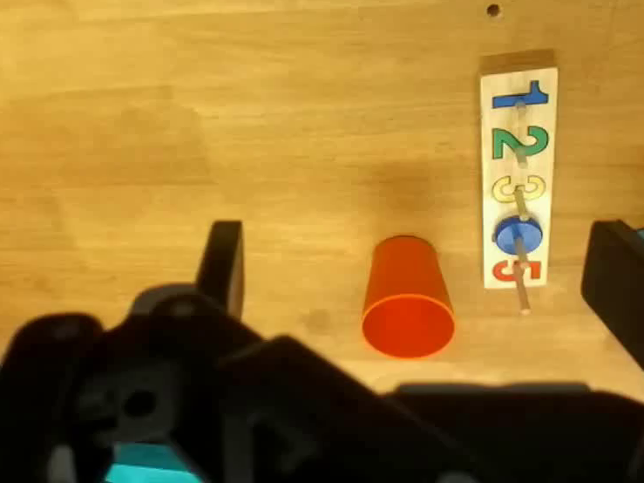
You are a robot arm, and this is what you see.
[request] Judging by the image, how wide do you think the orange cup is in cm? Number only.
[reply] 6.5
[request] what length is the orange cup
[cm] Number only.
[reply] 10.3
